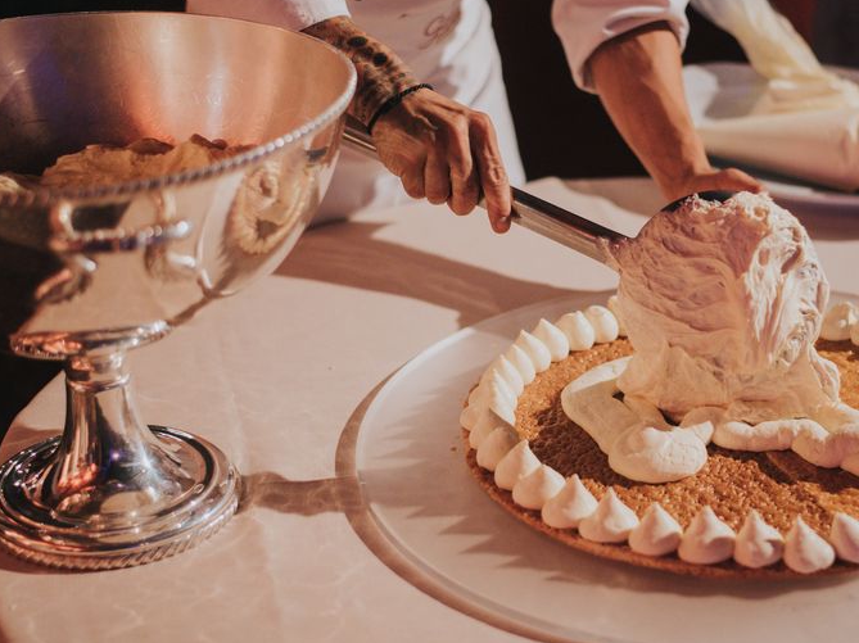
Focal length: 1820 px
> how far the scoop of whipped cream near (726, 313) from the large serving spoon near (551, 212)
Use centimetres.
18.2 centimetres.
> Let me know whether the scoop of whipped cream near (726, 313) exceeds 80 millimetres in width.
Yes.
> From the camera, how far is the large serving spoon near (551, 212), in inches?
62.2 inches.
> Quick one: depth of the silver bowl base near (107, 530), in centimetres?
138.1 centimetres.
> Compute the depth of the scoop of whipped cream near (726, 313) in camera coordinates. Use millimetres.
1490 millimetres.
